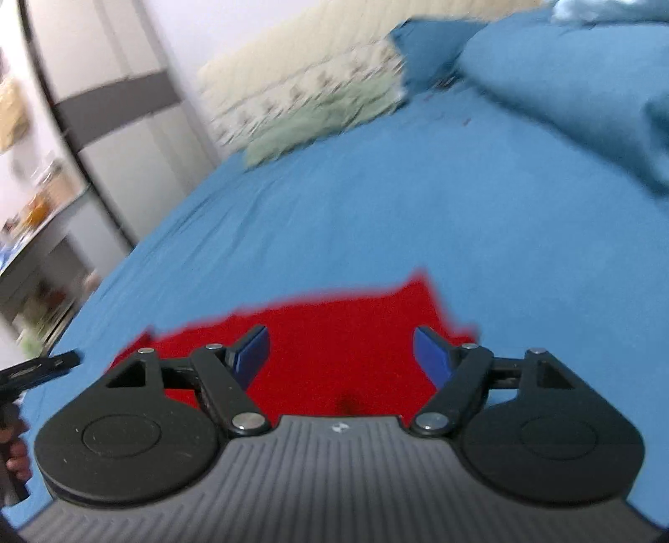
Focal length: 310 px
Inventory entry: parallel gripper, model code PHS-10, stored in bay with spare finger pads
Q1. How far does the red garment near <335, 334> lie from the point of view of this shot? No need to be exact.
A1. about 266 millimetres

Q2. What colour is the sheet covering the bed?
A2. Blue

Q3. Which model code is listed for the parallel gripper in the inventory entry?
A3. The model code listed for the parallel gripper is PHS-10.

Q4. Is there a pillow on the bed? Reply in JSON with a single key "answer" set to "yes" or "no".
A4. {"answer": "yes"}

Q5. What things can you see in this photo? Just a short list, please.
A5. Bed, pillows, red cloth, wardrobe, cluttered table, gripper, part of a hand

Q6. Report the point-to-point distance between the surface at <276, 196> and the red garment near <335, 334>. No need to be exact.
A6. about 491 millimetres

Q7. in the picture how much farther away the surface at <221, 77> is than the surface at <342, 307>
No need to be exact.
A7. about 1066 millimetres

